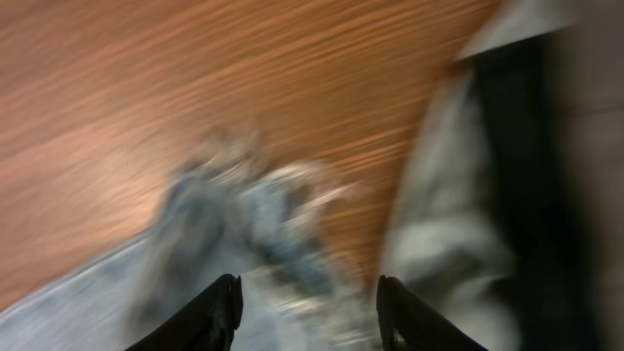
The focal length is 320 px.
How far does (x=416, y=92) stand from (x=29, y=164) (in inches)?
7.06

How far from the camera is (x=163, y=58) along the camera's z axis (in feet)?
0.434

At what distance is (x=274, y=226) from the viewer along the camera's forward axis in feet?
0.447

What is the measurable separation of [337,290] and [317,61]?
0.095 meters

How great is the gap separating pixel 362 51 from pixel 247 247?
0.309 feet

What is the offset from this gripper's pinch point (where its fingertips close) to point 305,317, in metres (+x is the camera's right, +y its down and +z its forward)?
(-0.001, 0.029, 0.046)

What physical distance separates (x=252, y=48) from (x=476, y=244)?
4.54 inches

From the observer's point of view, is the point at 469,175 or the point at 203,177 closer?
the point at 469,175

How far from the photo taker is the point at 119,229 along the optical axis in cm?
14.8

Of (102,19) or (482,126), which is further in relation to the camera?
(102,19)

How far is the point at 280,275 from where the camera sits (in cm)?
13.9

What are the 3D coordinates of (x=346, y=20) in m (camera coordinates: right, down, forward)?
(0.014, -0.058, 0.119)

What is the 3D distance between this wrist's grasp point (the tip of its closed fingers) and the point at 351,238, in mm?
42

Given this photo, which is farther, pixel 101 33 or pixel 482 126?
pixel 101 33

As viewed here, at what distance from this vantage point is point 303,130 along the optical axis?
5.05 inches

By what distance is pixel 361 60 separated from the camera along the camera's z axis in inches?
4.76

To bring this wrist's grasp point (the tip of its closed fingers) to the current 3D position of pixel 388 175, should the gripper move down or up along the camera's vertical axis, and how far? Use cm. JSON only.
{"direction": "up", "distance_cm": 3.5}

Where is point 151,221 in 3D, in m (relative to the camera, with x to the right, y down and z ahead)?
(-0.072, 0.022, 0.145)

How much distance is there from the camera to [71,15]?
0.135 m

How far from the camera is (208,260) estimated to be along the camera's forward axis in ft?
0.471

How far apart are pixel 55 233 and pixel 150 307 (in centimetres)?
6.0

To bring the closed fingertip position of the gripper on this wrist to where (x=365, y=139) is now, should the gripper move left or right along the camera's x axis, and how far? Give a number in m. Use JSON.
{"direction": "right", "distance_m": 0.022}

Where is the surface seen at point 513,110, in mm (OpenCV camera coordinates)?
(72, -22, 111)

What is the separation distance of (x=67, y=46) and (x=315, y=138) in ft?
0.384

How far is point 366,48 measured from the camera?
0.120m
